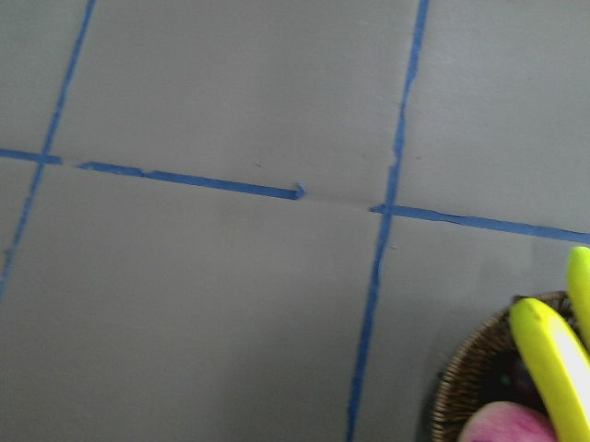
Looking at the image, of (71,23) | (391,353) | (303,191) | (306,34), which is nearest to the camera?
(391,353)

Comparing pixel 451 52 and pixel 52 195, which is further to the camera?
pixel 52 195

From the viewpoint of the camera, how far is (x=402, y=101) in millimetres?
446

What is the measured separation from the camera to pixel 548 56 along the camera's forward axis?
43.3cm

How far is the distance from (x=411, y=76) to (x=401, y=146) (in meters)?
0.08

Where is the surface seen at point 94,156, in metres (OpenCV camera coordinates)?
(-0.229, -0.072, 0.485)

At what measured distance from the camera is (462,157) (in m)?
0.42

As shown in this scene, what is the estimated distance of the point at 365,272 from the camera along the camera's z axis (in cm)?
41.7

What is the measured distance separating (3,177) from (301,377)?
0.41 metres

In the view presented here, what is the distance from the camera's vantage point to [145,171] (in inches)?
18.58

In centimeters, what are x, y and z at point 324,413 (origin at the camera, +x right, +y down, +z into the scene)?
(2.7, 18.1, 39.7)

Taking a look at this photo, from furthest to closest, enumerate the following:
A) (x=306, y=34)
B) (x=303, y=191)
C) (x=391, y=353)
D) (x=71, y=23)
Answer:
(x=71, y=23)
(x=306, y=34)
(x=303, y=191)
(x=391, y=353)

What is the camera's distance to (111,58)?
507 mm

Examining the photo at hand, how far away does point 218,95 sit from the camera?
47.7 cm

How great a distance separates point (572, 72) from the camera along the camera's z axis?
427mm

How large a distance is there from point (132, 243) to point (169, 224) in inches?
1.78

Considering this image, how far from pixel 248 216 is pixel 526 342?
0.893 ft

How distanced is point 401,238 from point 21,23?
0.54 m

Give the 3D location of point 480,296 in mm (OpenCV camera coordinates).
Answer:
(172, 72, 398)

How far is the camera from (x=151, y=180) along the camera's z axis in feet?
1.54

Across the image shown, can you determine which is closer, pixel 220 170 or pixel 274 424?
pixel 274 424

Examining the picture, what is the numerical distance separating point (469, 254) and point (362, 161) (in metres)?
0.14
